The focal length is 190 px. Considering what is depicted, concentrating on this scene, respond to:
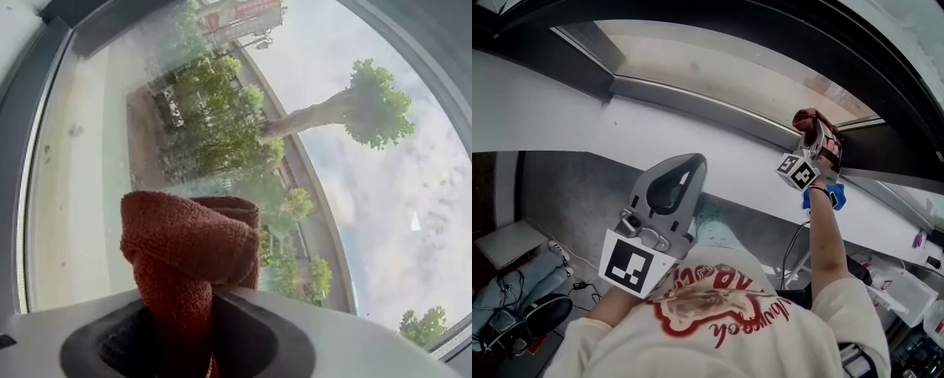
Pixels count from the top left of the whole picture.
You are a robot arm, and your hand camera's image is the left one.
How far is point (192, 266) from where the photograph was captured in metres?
0.077

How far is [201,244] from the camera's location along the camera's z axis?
0.079 meters

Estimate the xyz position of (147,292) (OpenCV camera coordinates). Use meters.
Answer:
(-0.037, 0.047, 0.070)

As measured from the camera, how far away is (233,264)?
8.6cm

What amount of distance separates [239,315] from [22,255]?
326 millimetres

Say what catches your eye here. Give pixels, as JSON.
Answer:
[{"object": "window glass", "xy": [353, 198]}]

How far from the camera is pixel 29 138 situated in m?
0.210

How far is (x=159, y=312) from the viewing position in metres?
0.070

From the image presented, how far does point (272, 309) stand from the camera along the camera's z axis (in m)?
0.073

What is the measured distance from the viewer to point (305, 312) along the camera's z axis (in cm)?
7.0

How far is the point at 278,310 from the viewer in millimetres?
72

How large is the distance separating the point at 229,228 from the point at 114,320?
6.3 centimetres

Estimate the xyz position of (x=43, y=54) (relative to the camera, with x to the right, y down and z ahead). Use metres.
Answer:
(-0.454, -0.350, 0.253)

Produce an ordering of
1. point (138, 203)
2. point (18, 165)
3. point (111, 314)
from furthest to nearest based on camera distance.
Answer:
point (18, 165), point (138, 203), point (111, 314)

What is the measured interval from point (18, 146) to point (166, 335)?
1.274ft

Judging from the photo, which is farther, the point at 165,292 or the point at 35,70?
the point at 35,70

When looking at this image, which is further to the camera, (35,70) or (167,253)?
(35,70)

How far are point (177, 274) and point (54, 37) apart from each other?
701 millimetres
